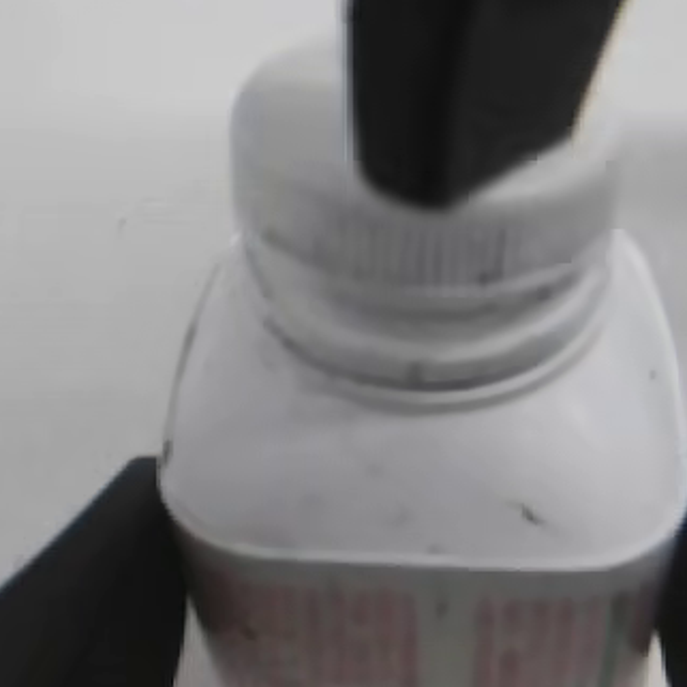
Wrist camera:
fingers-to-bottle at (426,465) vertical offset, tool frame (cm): 1.8 up
